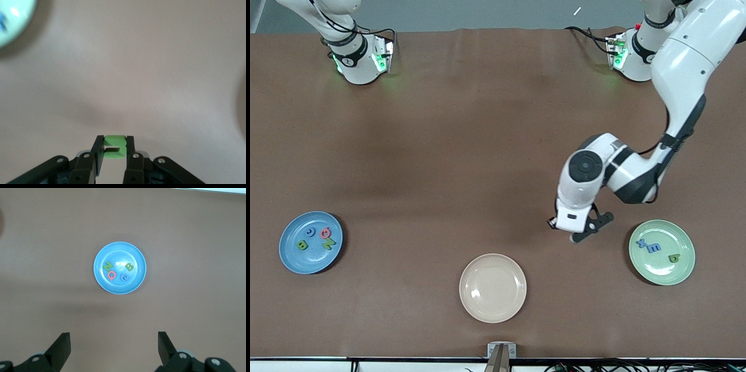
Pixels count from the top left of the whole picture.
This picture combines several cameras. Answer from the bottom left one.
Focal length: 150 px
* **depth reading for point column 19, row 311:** 58.4 cm
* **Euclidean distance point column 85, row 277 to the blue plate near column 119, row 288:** 14.0 cm
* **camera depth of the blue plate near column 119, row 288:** 57.2 cm
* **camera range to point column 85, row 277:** 58.3 cm
